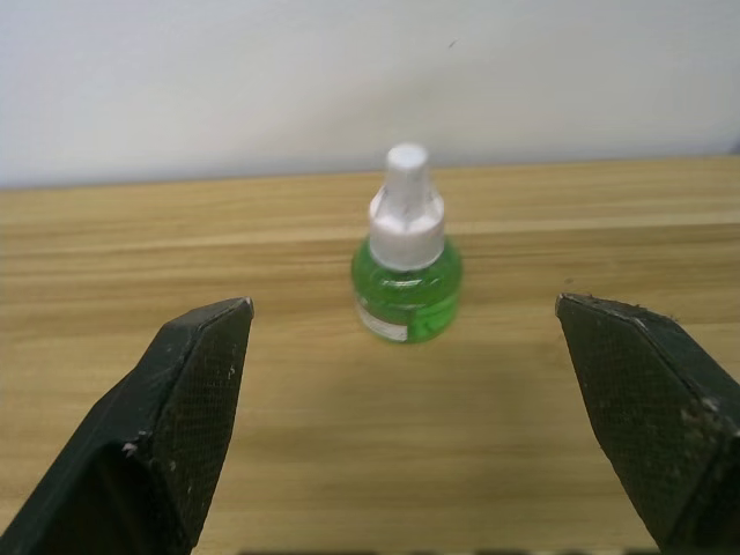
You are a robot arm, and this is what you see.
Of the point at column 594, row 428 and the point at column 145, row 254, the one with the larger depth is the point at column 145, row 254.
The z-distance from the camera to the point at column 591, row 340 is 0.087 m.
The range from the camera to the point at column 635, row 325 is 0.075 m.
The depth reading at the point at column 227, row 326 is 0.081 m.
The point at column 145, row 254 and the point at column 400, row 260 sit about 0.162 m from each other.
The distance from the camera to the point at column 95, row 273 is 0.248 m.
